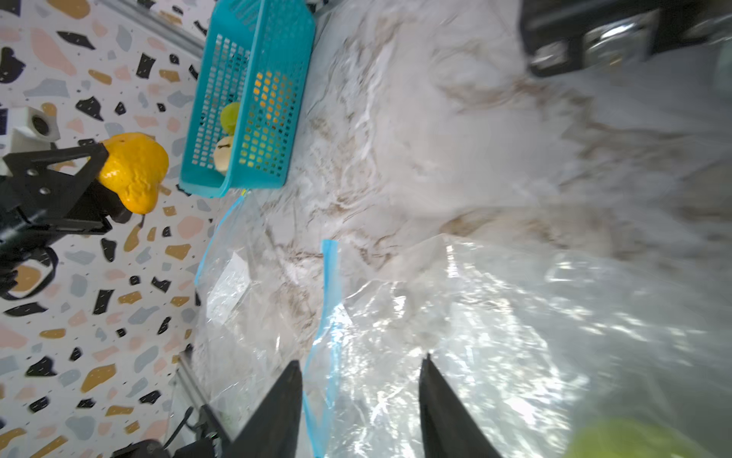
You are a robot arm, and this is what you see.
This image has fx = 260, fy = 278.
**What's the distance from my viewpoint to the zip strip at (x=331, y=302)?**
~334 millimeters

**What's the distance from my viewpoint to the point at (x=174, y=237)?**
~653 millimeters

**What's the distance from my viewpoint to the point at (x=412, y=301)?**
~257 millimeters

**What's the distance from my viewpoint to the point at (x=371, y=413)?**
~271 millimeters

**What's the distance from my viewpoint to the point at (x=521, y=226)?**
~204 millimeters

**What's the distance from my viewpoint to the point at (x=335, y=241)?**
~344 millimeters

